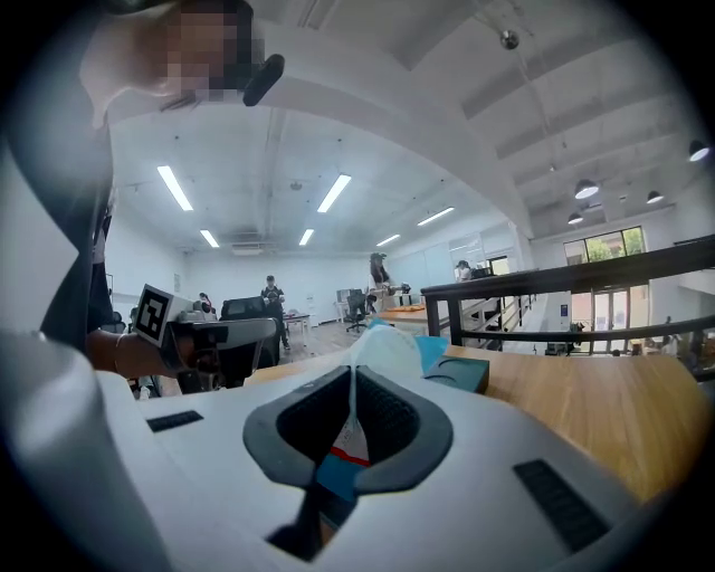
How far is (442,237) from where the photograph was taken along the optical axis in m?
5.33

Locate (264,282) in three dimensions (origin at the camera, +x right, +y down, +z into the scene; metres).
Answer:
(-3.291, -0.115, 5.565)

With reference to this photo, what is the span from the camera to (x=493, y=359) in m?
0.45

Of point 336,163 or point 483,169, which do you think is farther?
point 336,163

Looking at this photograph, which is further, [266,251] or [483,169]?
[266,251]

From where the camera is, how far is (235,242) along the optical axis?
4770mm

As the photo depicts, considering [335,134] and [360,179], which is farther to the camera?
[360,179]

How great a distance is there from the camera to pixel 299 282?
19.938ft

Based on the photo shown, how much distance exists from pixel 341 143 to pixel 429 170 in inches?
87.05

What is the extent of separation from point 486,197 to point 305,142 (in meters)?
3.07

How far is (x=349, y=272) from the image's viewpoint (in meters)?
6.85

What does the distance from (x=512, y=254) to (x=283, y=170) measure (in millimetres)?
6436

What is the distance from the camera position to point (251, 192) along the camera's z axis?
3.10 metres

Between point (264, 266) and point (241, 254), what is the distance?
890mm

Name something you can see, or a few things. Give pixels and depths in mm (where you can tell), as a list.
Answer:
- teal box (460, 374): 319 mm
- packet (391, 349)

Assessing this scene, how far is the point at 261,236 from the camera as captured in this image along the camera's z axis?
17.148ft

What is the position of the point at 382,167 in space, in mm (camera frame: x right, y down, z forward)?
(570, -2609, 3253)

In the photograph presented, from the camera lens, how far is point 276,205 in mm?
3910
